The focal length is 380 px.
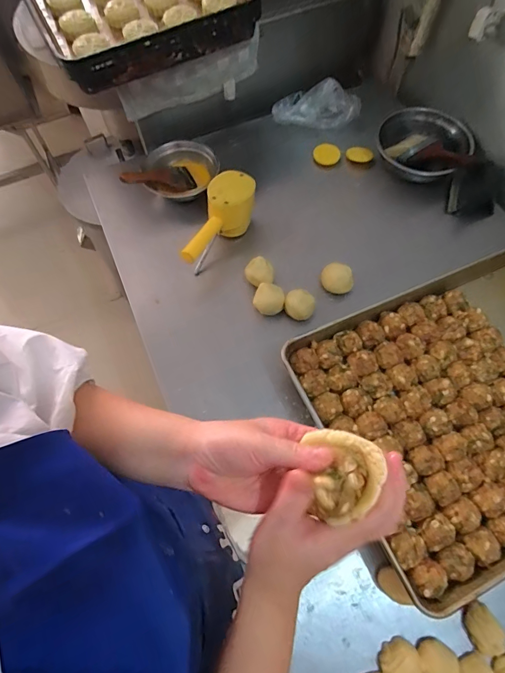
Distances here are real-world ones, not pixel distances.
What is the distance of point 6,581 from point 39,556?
0.057 feet

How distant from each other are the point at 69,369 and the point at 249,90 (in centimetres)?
94.2

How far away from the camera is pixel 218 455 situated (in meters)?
0.299

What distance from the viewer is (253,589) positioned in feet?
0.951

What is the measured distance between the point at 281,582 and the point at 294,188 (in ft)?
2.553

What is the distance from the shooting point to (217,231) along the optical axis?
72.5 cm

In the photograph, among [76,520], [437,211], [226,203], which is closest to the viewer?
[76,520]

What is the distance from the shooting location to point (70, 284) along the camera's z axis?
1946 mm

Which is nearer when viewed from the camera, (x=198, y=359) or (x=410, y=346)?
(x=410, y=346)

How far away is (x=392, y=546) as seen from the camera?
49.5 cm

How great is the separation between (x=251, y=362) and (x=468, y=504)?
1.283 feet

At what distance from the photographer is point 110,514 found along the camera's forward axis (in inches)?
9.03

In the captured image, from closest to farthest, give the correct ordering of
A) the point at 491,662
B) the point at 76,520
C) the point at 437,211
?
the point at 76,520 → the point at 491,662 → the point at 437,211

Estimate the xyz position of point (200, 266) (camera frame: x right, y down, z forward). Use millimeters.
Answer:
(-103, -138, 751)

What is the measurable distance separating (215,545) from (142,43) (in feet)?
2.676

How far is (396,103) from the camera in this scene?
3.150 ft

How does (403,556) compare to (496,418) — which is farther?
(496,418)

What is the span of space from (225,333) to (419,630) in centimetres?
53.1

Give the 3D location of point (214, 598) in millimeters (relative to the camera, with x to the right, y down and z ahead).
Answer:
(-38, 261, 376)

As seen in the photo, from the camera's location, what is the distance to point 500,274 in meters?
0.720

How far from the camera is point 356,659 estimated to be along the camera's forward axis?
1.618ft

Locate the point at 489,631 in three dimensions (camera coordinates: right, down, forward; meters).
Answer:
(0.303, 0.377, 0.483)

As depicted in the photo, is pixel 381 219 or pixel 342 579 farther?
pixel 381 219
